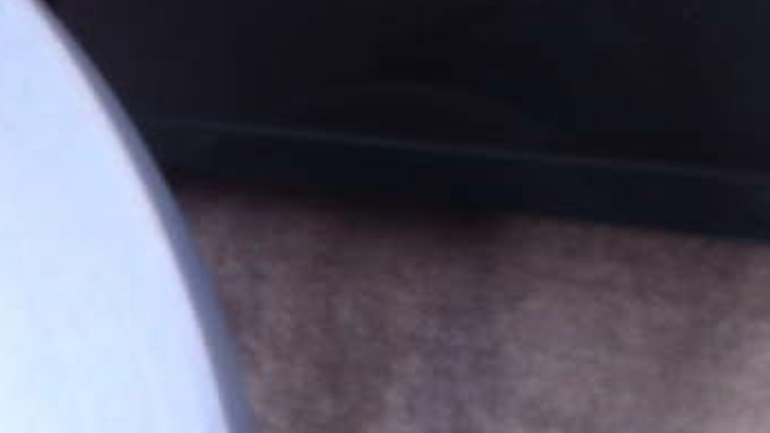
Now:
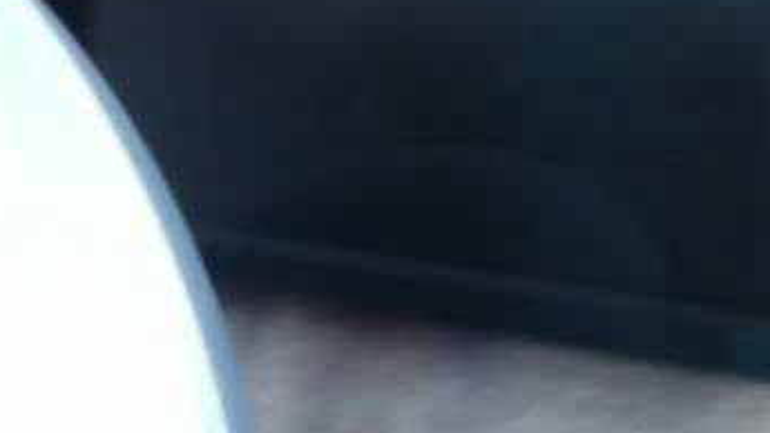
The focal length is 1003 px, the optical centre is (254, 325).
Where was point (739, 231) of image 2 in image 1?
[767, 82]
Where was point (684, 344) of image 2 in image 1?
[706, 209]
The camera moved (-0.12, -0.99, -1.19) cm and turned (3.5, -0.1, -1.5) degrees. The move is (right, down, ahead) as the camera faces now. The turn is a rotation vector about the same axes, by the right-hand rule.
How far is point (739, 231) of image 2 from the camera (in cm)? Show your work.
Same point in image 1: (767, 82)
Lens distortion: small
With the camera's turn undone = (767, 82) rotated by (-3.5, 0.1, 1.5) degrees = (768, 159)
Shift in y = 159 − 231 = -72 px
Pixels from centre = 159 − 325 = -166 px
Depth = (focal length × move down − pixels from centre × move ahead) / shift = (1003 × (-0.99) − (-166) × (-1.19)) / (-72) = (-992.97 − 197.54) / (-72) = -1190.51 / (-72) = 16.5 cm
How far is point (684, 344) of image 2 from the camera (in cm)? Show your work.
Same point in image 1: (706, 209)
Lens distortion: small
With the camera's turn undone = (706, 209) rotated by (-3.5, 0.1, 1.5) degrees = (708, 282)
Shift in y = 282 − 344 = -62 px
Pixels from centre = 282 − 325 = -43 px
Depth = (focal length × move down − pixels from centre × move ahead) / shift = (1003 × (-0.99) − (-43) × (-1.19)) / (-62) = (-992.97 − 51.17) / (-62) = -1044.14 / (-62) = 16.8 cm
